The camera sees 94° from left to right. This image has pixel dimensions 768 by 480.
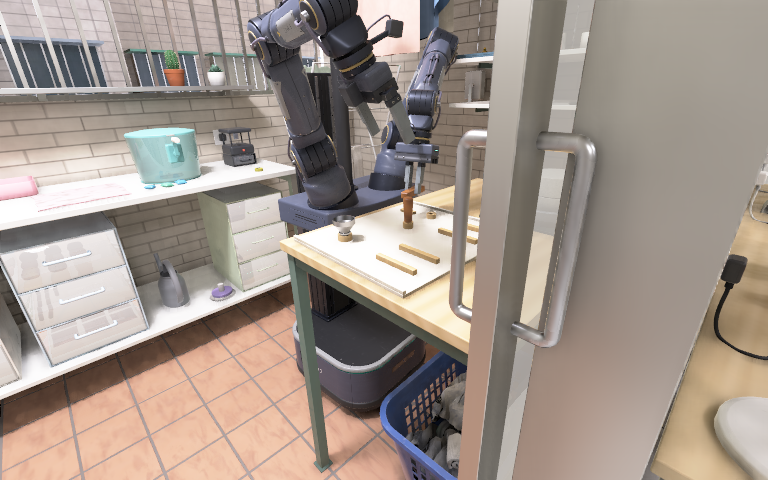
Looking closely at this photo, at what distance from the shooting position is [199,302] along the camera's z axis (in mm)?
1799

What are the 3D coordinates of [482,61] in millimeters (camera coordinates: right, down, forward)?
(382, -692, 1390)

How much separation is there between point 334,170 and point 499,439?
82.9 cm

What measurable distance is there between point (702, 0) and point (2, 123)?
2.194 metres

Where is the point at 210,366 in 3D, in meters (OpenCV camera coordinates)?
(-0.804, 0.586, 1.661)

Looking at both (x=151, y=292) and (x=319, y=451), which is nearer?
(x=319, y=451)

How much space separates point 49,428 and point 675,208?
2004mm

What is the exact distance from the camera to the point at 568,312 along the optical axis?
376 millimetres

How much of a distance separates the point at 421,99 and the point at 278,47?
35.4cm

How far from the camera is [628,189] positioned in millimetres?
306

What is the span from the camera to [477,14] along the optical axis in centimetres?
180.9

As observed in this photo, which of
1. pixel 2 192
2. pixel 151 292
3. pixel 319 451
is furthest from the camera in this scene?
pixel 151 292

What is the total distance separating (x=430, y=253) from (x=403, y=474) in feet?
2.732

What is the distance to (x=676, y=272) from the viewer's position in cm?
29.8

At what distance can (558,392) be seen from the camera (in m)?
0.413

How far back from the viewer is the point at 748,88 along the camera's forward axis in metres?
0.240

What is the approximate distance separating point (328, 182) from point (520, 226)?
2.656 feet

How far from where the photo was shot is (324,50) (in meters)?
0.553

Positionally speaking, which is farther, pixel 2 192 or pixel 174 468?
pixel 2 192

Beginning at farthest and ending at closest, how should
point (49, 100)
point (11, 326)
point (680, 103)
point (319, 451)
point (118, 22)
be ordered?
point (118, 22)
point (49, 100)
point (11, 326)
point (319, 451)
point (680, 103)

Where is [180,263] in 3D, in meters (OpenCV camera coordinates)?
(-1.196, 0.138, 2.109)

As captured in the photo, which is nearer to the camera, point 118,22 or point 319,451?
point 319,451

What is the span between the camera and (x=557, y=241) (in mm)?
363
